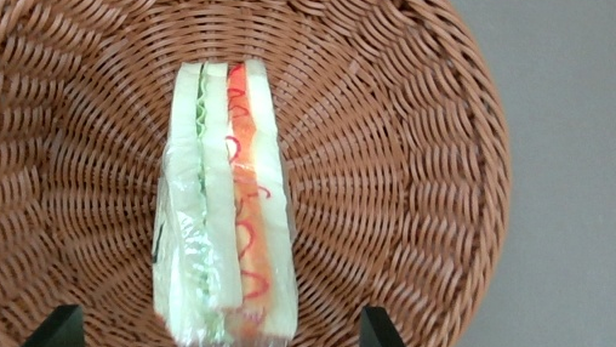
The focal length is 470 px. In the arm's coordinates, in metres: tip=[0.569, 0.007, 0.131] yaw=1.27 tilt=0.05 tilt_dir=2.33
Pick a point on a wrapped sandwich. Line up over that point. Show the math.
Wrapped sandwich: at (223, 243)
Spot straight below the gripper: (226, 302)
Error right in the picture ≈ -0.001 m
Error up in the picture ≈ 0.019 m
Picture right, in the arm's axes = (cos(yaw), sin(yaw)) = (cos(1.27), sin(1.27)) = (0.296, 0.955)
Picture up, in the arm's axes = (-sin(yaw), cos(yaw)) = (-0.955, 0.296)
Move = error right × picture right + error up × picture up = -0.001 × (0.296, 0.955) + 0.019 × (-0.955, 0.296) = (-0.018, 0.005) m
Target = tip + move = (0.569, 0.007) + (-0.018, 0.005) = (0.551, 0.012) m
Length of the move = √((-0.018)² + 0.005²) = 0.019 m
Lined up before moving (within 0.02 m)? 0.019 < 0.02, so yes
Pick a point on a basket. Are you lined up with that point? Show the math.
Basket: at (16, 170)
Spot straight below the gripper: (226, 302)
Error right in the picture ≈ -0.121 m
Error up in the picture ≈ 0.037 m
Picture right, in the arm's axes = (cos(yaw), sin(yaw)) = (cos(1.27), sin(1.27)) = (0.296, 0.955)
Picture up, in the arm's axes = (-sin(yaw), cos(yaw)) = (-0.955, 0.296)
Move = error right × picture right + error up × picture up = -0.121 × (0.296, 0.955) + 0.037 × (-0.955, 0.296) = (-0.071, -0.105) m
Target = tip + move = (0.569, 0.007) + (-0.071, -0.105) = (0.498, -0.098) m
Length of the move = √((-0.071)² + (-0.105)²) = 0.127 m
Lined up (within 0.02 m)? 0.127 ≥ 0.02, so no
